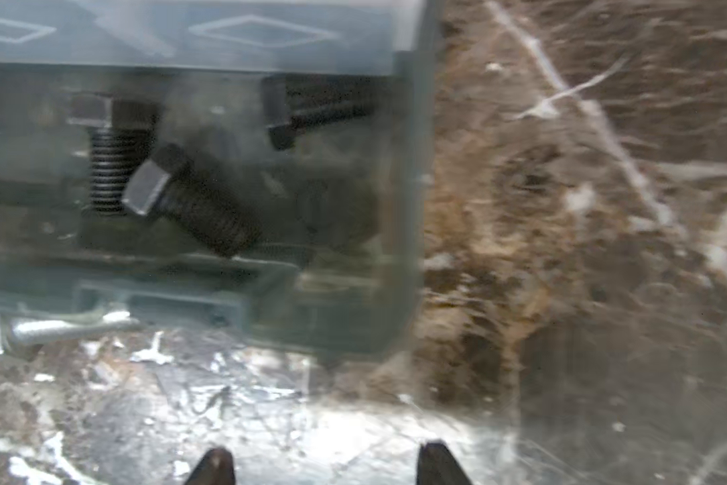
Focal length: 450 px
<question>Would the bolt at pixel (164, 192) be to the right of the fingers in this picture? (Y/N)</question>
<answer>N</answer>
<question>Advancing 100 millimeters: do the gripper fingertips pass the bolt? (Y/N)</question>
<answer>Y</answer>
